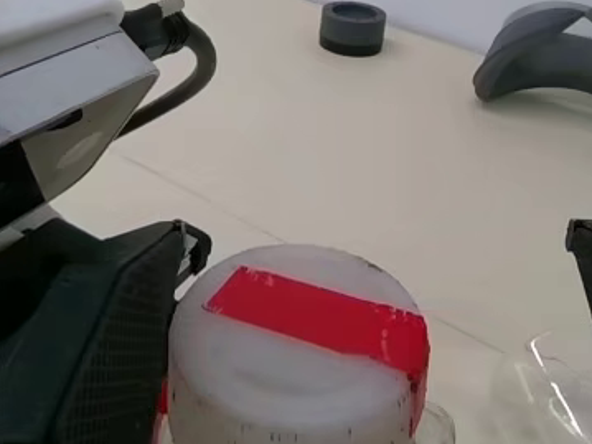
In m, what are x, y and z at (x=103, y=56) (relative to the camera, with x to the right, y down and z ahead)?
(-0.032, -0.027, 0.107)

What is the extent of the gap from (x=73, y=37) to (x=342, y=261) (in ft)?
0.191

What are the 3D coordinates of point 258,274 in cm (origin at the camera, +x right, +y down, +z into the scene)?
(-0.6, 0.9, 10.9)

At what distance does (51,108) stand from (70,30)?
0.016 metres

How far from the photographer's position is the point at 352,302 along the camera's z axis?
0.343 feet

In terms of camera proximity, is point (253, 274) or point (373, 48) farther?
point (373, 48)

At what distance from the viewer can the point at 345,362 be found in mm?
96

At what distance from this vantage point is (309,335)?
9.9 cm

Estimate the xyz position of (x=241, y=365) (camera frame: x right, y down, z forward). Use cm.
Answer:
(-0.8, 2.1, 9.6)

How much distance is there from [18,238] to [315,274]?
0.211ft

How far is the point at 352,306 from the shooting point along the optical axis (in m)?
0.104

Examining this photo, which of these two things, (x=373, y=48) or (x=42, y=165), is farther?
(x=373, y=48)

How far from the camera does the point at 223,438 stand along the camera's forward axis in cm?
9.3

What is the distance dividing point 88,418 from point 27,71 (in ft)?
0.185

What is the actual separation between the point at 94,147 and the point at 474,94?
524mm

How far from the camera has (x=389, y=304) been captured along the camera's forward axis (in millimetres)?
105

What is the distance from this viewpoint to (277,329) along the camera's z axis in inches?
3.94

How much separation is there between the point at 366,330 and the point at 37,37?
68 mm

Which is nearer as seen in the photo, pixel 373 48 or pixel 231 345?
pixel 231 345

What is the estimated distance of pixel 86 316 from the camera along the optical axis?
0.228 feet

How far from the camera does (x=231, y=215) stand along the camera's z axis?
40.8 centimetres
